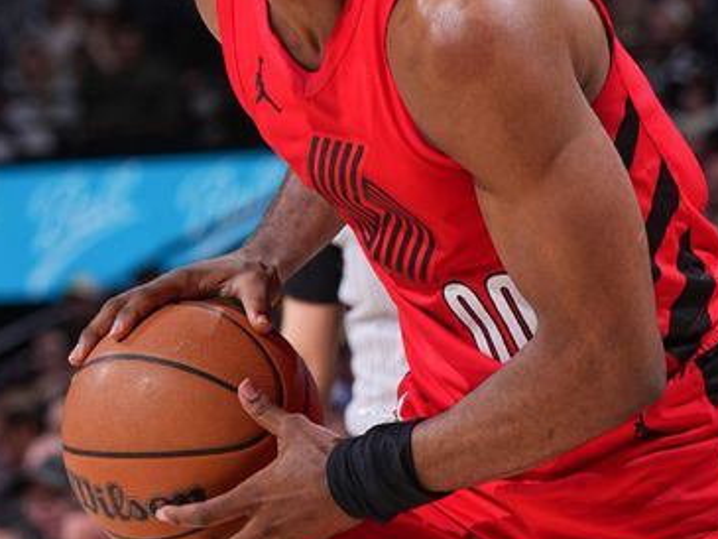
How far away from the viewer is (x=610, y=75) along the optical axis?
20.5ft

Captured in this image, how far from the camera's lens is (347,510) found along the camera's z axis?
6.28 meters

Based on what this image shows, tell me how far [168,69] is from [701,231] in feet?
69.7

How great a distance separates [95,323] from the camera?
6.93 meters

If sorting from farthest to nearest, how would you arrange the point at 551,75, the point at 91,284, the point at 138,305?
1. the point at 91,284
2. the point at 138,305
3. the point at 551,75

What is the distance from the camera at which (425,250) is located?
6.43 metres

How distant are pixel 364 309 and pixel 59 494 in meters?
7.70

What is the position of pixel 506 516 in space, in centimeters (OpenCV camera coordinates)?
(20, 33, 655)

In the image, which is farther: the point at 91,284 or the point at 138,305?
the point at 91,284

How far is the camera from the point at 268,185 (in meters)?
25.3

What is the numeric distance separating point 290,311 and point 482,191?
266cm

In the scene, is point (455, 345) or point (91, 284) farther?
point (91, 284)

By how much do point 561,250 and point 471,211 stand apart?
43cm

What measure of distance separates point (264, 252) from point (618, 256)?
154cm

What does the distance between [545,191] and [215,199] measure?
20.0 metres

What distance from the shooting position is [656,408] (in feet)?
21.1

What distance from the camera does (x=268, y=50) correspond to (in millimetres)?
6681

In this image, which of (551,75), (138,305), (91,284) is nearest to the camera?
(551,75)

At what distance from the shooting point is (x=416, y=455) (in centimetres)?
611

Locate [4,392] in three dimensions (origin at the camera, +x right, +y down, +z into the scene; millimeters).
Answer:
(-1722, 598, 23679)

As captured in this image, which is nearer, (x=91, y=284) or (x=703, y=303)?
(x=703, y=303)

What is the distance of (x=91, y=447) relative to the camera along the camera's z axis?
6598mm

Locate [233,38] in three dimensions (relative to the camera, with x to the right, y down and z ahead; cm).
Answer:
(-18, -33, 695)
